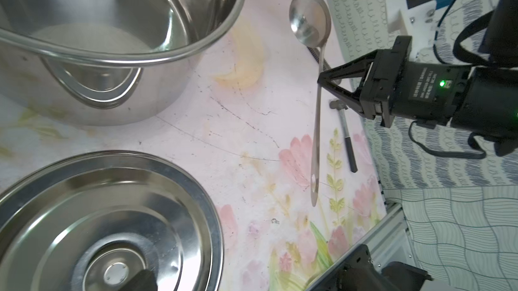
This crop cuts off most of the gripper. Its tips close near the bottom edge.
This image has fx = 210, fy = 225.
Operator: what's the forward distance to the lid at (109, 214) from the fingertips along the approach axis
Report lengths in mm.
Robot: 131
Operator: In the wrist view, how should the gripper be shifted to sit in line with the pot at (93, 20) (mm)? Use signs: + is left and down.
Robot: (213, -115)
Operator: What's the horizontal offset of the lid at (109, 214) from the tool tip in this view (mm)? Count left as positive.
Robot: 169
Operator: Given the gripper's current pointing direction, how far ahead of the fingertips is the pot at (93, 20) (mm)?
Robot: 262
